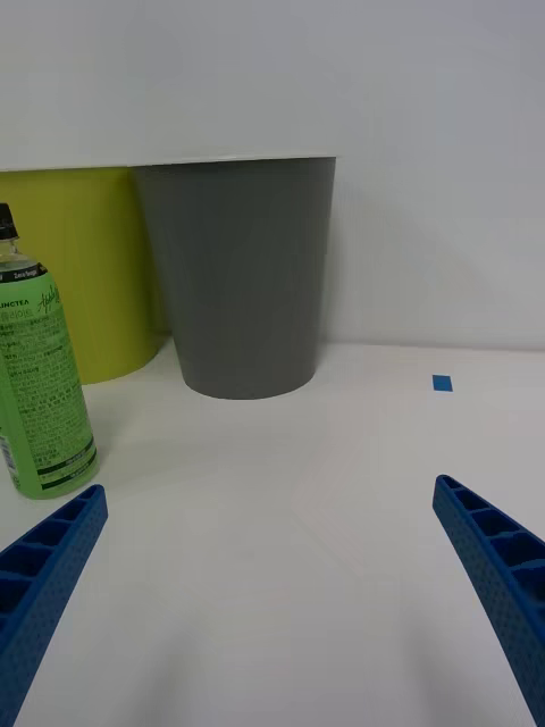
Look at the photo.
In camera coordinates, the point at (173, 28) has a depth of 18.9 in.
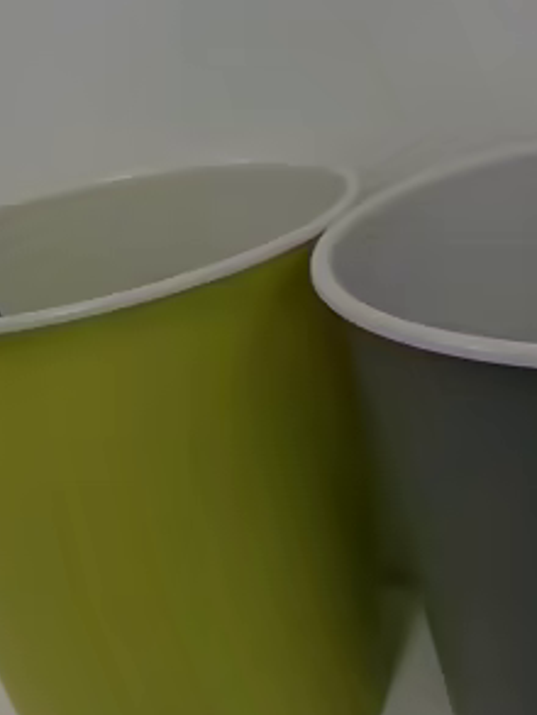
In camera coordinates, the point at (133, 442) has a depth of 11.9 in.
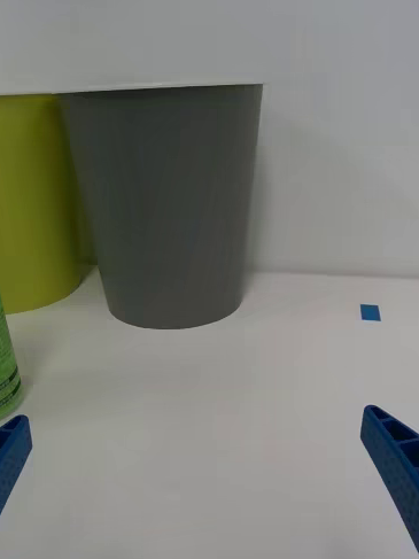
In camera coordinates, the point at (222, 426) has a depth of 12.8 in.
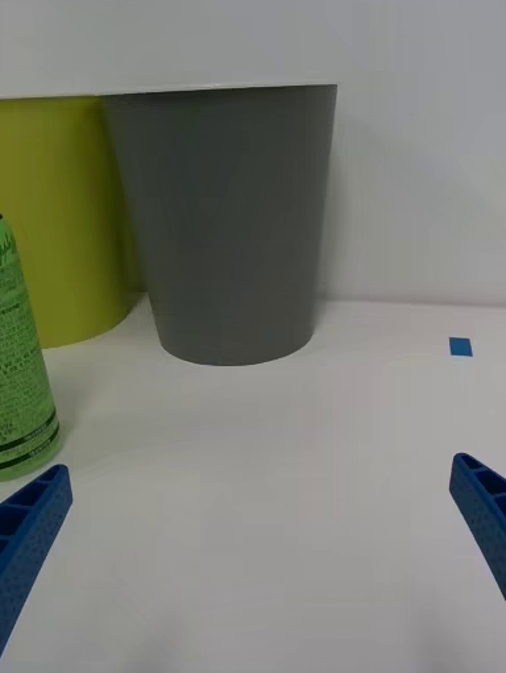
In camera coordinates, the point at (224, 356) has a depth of 18.2 in.
